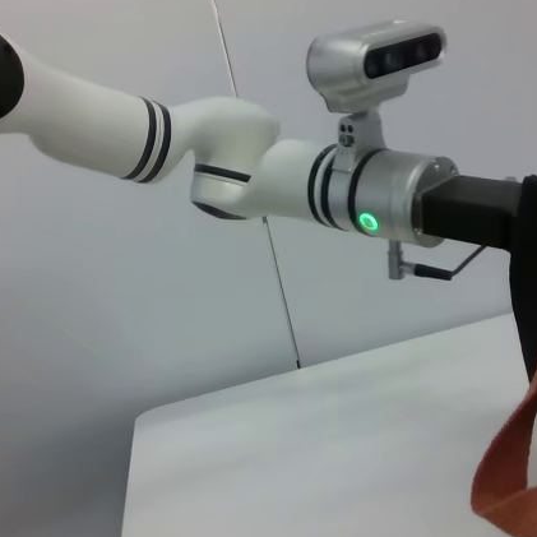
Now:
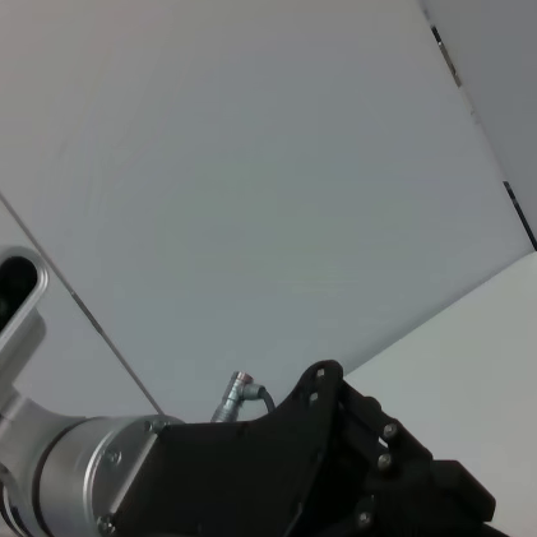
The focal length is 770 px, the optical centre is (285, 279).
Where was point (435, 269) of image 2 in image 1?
out of view
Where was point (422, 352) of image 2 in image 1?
hidden
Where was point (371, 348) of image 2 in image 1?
[471, 321]
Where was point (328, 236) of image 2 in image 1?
hidden
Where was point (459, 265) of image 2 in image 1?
out of view
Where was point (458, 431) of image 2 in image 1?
out of view
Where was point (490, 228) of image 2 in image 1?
out of view
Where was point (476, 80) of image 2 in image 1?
out of view
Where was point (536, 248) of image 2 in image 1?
out of view
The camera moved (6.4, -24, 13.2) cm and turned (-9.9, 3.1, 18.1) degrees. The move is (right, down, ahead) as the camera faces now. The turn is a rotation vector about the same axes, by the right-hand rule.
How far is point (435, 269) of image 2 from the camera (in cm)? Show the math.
Match in image 1: out of view, so can't triangulate
Depth by eye ≈ 78.7 cm
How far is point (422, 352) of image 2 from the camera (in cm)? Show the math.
Match in image 1: hidden, so can't triangulate
Depth by eye ≈ 72.6 cm
